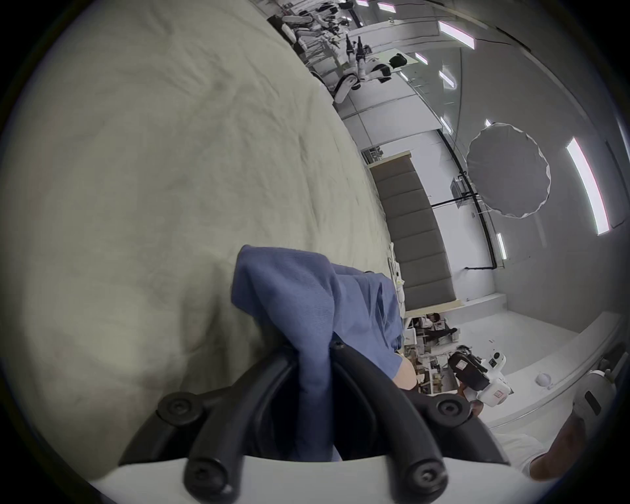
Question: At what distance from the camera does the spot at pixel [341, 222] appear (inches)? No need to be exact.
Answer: 11 in

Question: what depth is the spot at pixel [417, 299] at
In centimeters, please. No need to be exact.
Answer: 105 cm

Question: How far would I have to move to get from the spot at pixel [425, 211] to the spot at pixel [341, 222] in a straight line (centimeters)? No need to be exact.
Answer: 111 cm

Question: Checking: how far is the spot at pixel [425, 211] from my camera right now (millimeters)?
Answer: 1102 mm

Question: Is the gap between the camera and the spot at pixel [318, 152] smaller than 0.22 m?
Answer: no

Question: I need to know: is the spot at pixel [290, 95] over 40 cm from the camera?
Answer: no

